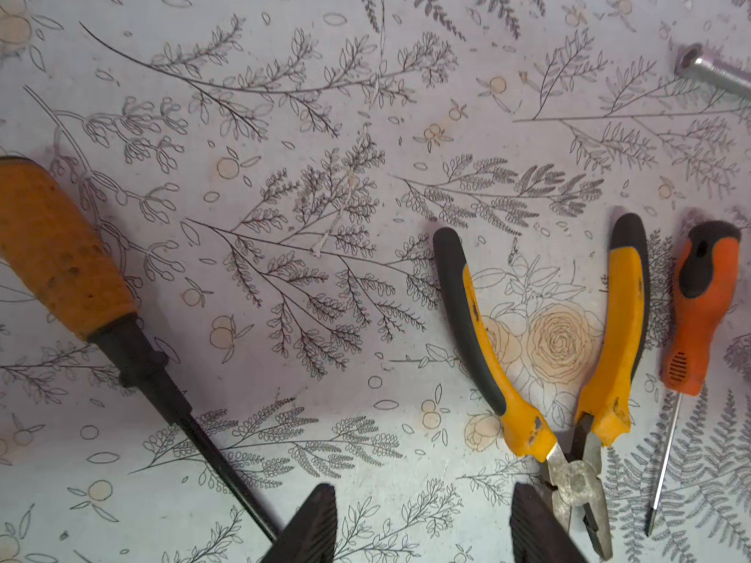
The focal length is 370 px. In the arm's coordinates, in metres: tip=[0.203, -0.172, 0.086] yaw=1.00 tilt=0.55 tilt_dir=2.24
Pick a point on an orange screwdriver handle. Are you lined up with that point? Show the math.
Orange screwdriver handle: pixel (706, 268)
Spot straight below the gripper: (387, 417)
Gap right in the image ~ 0.157 m
Gap up in the image ~ 0.065 m
Image right, in the arm's axes = (cos(yaw), sin(yaw)) = (cos(1.00), sin(1.00)) = (0.540, 0.841)
Image up, in the arm's axes = (-sin(yaw), cos(yaw)) = (-0.841, 0.540)
Move = gap right * image right + gap up * image up = 0.157 * (0.540, 0.841) + 0.065 * (-0.841, 0.540) = (0.030, 0.167) m
New position = tip + move = (0.203, -0.172) + (0.030, 0.167) = (0.233, -0.005) m
Distance to move = sqrt(0.030**2 + 0.167**2) = 0.170 m
Lined up (within 0.02 m)? 0.170 >= 0.02, so no
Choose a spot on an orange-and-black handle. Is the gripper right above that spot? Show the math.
Orange-and-black handle: pixel (530, 438)
Spot straight below the gripper: (387, 417)
Gap right in the image ~ 0.061 m
Gap up in the image ~ -0.007 m
Image right, in the arm's axes = (cos(yaw), sin(yaw)) = (cos(1.00), sin(1.00)) = (0.540, 0.841)
Image up, in the arm's axes = (-sin(yaw), cos(yaw)) = (-0.841, 0.540)
Move = gap right * image right + gap up * image up = 0.061 * (0.540, 0.841) + (-0.007) * (-0.841, 0.540) = (0.039, 0.048) m
New position = tip + move = (0.203, -0.172) + (0.039, 0.048) = (0.242, -0.124) m
Distance to move = sqrt(0.039**2 + 0.048**2) = 0.062 m
Lined up (within 0.02 m)? 0.062 >= 0.02, so no
